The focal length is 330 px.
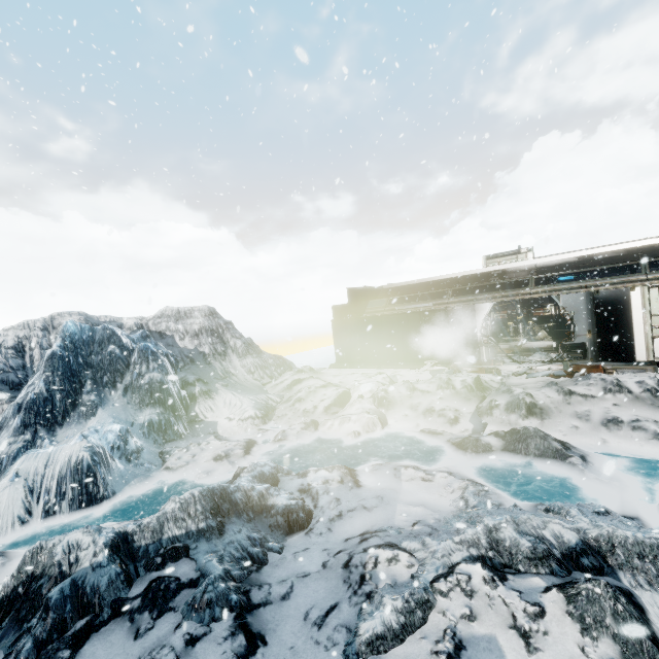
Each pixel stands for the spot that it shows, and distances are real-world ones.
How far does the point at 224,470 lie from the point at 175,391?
6357 mm

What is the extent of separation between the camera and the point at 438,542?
5246 mm

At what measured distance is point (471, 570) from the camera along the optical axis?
4570 millimetres

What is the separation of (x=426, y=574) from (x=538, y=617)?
137 cm

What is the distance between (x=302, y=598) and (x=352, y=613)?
831 mm

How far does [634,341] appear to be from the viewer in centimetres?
1196

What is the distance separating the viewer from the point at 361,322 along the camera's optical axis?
19234 mm

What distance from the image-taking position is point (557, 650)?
11.8ft

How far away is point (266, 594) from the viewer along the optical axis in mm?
4848

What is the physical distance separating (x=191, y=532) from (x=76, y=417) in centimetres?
954

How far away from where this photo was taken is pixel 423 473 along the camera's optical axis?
26.0ft

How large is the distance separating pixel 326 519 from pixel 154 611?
3.16m

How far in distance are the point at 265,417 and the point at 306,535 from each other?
7.77 metres

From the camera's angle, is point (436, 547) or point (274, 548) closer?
point (436, 547)

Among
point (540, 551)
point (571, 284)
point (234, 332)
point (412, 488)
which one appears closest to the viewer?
point (540, 551)

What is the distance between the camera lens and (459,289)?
69.0ft

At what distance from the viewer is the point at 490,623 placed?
13.1 feet

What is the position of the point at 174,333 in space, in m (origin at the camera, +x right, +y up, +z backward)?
(-8.88, -0.21, -18.88)

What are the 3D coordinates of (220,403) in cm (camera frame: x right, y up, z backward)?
(-494, -335, -1499)

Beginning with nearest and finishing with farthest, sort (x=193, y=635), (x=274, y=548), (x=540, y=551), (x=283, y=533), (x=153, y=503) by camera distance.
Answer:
(x=193, y=635) → (x=540, y=551) → (x=274, y=548) → (x=283, y=533) → (x=153, y=503)

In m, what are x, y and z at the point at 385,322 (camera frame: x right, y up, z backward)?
(3.11, 0.37, -18.23)

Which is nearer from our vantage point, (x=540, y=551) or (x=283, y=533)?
(x=540, y=551)

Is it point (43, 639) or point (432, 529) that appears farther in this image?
point (432, 529)
